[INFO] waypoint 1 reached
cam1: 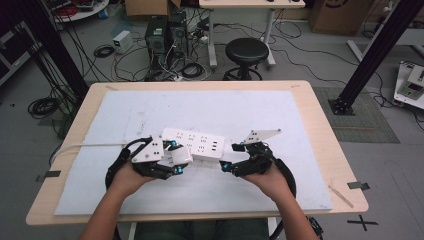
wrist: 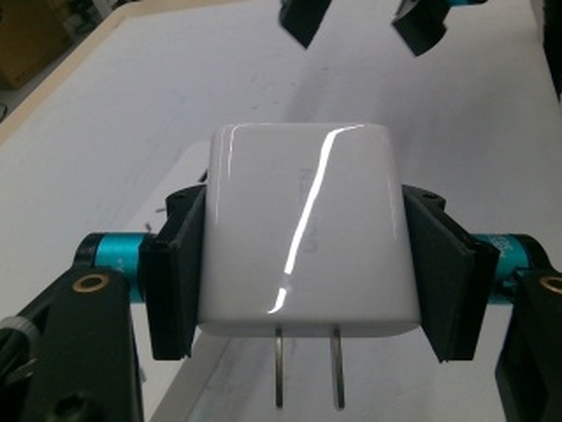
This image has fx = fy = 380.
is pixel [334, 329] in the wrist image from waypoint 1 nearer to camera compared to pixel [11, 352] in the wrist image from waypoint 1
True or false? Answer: false
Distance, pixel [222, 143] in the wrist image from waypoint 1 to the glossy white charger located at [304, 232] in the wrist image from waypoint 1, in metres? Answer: 0.034 m or so.
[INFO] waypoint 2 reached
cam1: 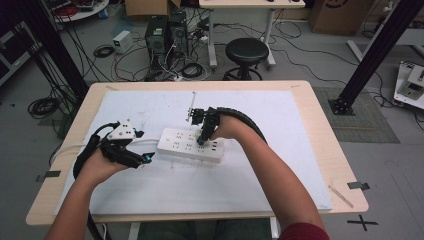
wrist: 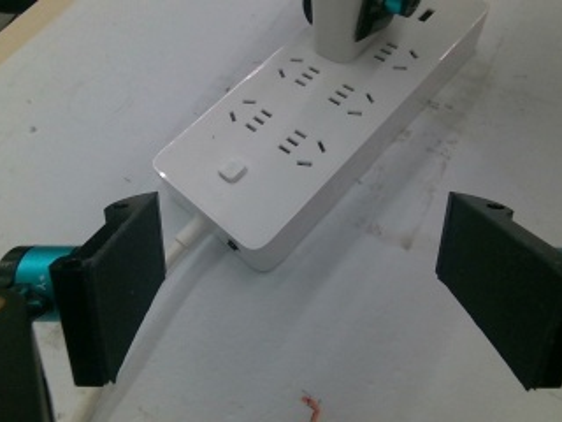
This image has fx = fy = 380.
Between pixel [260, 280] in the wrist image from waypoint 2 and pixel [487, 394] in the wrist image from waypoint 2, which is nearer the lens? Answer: Pixel [487, 394] in the wrist image from waypoint 2 is in front.
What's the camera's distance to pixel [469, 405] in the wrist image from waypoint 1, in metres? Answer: 0.165 m, roughly.
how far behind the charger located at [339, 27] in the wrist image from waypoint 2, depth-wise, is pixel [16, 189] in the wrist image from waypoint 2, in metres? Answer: by 0.039 m
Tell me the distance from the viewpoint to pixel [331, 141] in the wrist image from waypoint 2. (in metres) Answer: Close to 0.202 m.
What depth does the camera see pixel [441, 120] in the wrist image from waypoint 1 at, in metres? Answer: Pixel [441, 120] in the wrist image from waypoint 1 sits about 0.278 m away.
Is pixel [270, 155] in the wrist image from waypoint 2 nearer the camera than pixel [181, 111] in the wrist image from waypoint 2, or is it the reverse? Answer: Pixel [270, 155] in the wrist image from waypoint 2 is in front.
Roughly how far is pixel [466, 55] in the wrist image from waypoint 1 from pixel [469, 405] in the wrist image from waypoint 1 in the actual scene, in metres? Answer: About 0.272 m, straight-line.
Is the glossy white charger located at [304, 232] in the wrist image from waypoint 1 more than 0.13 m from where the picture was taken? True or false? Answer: false
